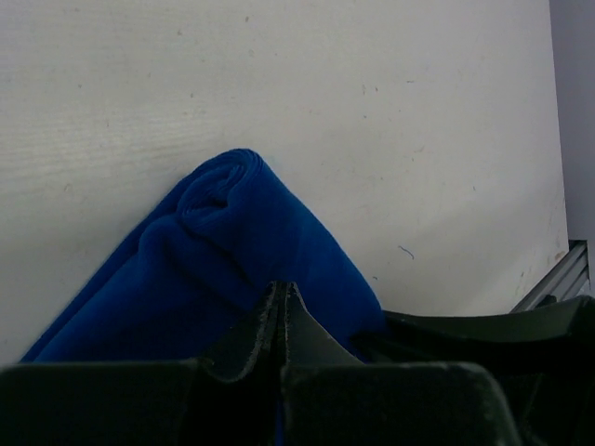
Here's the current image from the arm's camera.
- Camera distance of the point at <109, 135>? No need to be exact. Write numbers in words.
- one hundred sixty millimetres
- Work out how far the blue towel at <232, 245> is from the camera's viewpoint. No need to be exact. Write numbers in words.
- one hundred seventy-four millimetres
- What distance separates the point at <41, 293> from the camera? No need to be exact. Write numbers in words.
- one hundred forty-four millimetres
